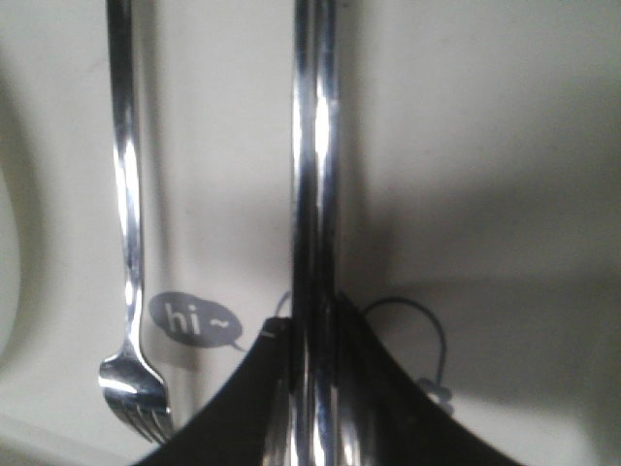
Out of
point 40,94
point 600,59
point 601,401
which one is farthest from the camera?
point 40,94

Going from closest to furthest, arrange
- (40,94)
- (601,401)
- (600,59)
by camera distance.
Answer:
(600,59)
(601,401)
(40,94)

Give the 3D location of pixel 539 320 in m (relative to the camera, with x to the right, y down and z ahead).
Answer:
(0.054, 0.023, 0.111)

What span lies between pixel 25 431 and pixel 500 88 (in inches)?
8.44

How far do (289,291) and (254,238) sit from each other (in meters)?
0.018

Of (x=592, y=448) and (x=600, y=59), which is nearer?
(x=600, y=59)

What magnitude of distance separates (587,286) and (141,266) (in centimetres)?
11.8

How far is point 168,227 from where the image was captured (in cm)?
13.9

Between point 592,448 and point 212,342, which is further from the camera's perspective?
point 212,342

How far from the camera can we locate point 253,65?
0.377 feet

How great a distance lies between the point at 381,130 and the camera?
0.110 metres

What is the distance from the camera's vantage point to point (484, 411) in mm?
123

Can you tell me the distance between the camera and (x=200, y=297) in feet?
0.468

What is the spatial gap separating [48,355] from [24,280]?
0.030 meters

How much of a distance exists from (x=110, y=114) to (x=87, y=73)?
1.2cm

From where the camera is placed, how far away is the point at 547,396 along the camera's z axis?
0.382 ft

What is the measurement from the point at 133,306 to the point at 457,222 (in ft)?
0.323

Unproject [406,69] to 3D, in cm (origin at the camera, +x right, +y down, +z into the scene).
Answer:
(2.1, -3.3, 10.4)

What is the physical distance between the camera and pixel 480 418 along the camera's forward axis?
124mm

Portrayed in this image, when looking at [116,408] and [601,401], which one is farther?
[116,408]

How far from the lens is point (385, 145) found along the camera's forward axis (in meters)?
0.111

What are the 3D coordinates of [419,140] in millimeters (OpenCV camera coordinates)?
(25, -18, 108)

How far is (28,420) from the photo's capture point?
0.634 feet
